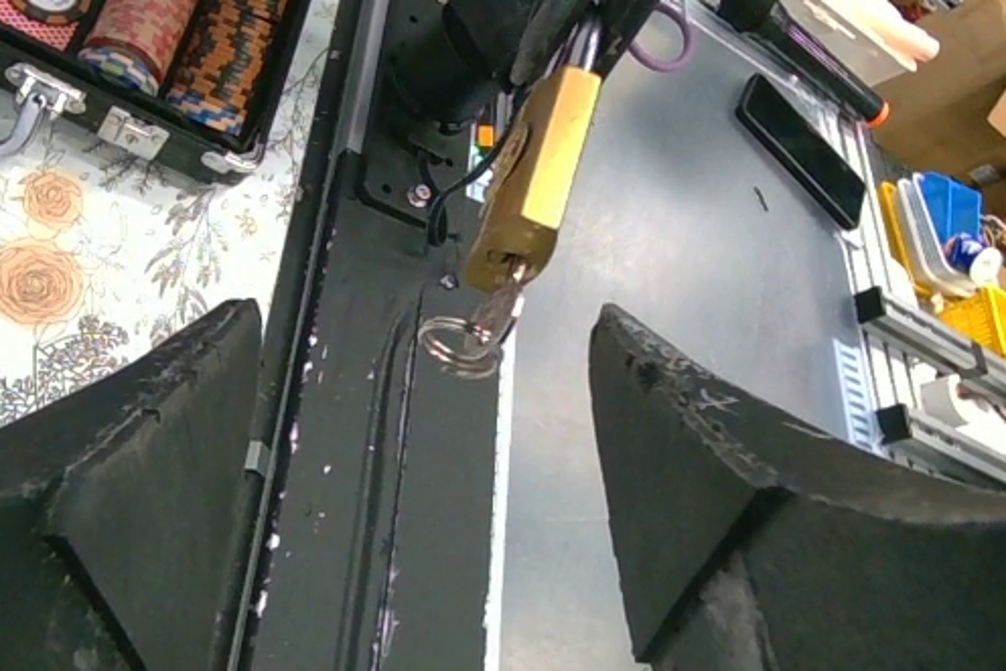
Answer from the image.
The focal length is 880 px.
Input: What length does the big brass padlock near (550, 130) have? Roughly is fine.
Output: Probably 4 centimeters.
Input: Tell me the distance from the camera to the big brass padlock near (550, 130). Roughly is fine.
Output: That's 15 centimeters.
